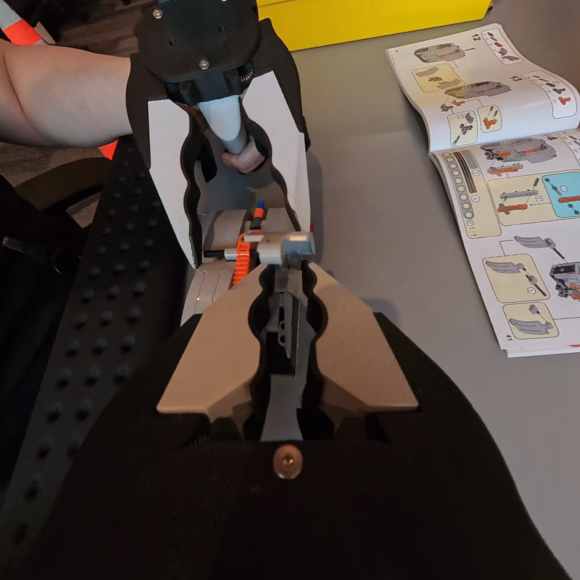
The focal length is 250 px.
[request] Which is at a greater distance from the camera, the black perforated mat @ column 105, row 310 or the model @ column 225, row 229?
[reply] black perforated mat
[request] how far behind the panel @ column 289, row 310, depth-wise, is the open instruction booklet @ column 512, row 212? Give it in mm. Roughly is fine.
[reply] 38
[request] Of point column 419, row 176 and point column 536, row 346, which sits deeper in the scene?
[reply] point column 419, row 176
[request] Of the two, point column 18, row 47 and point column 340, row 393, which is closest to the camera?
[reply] point column 340, row 393
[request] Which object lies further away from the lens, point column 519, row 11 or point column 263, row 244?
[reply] point column 519, row 11
